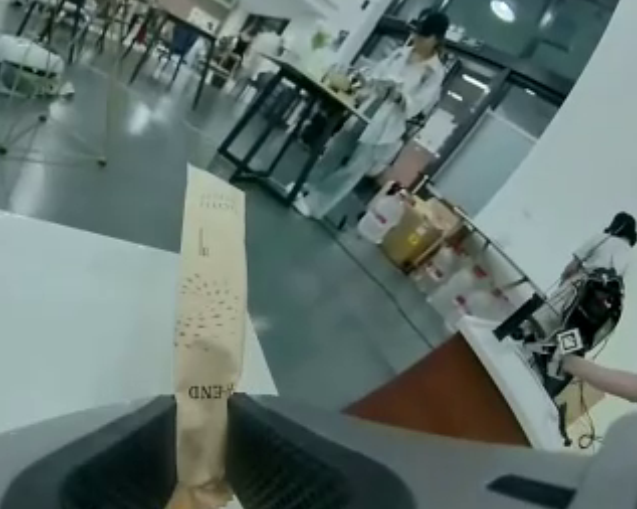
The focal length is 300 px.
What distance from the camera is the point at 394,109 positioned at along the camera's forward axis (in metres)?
1.796

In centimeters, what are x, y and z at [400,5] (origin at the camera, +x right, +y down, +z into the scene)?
(177.9, -425.4, 467.0)

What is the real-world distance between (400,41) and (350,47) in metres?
0.833

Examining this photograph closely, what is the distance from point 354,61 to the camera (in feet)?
16.280

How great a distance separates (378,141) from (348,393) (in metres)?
1.447

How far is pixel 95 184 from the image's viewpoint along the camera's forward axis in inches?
34.85

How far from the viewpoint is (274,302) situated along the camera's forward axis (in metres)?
1.190

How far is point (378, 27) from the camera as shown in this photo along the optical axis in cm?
476.6

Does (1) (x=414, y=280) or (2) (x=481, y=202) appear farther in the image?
(2) (x=481, y=202)

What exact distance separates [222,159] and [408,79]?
4.279 feet

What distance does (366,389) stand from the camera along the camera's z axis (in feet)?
3.963

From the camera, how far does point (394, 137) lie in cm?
190.8

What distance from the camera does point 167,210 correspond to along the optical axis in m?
1.103

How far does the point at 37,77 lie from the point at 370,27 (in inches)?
212.24

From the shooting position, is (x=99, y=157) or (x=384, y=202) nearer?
(x=99, y=157)

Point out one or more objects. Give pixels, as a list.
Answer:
- pack (211, 310)

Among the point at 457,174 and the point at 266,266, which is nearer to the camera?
the point at 266,266

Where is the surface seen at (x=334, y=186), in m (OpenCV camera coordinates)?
(0.120, -0.463, 2.115)
